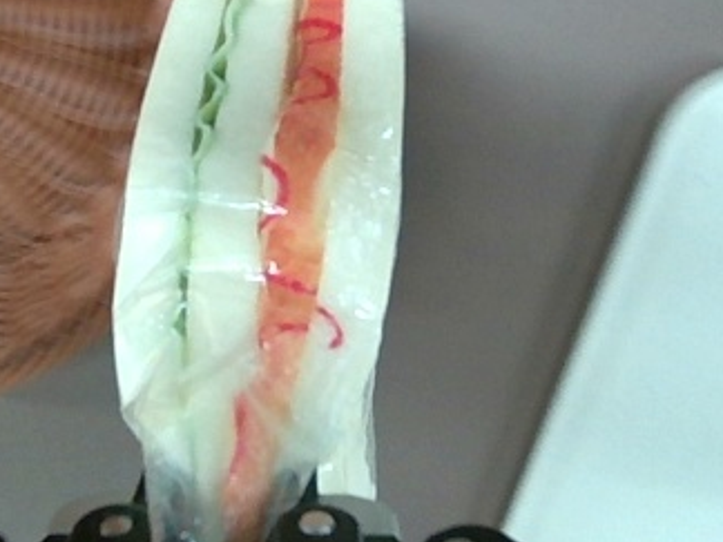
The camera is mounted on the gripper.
Give a pixel on a sandwich, and its distance along the optical axis in inches. Answer 'absent' if you can't see it. -> (264,279), 5.4 inches
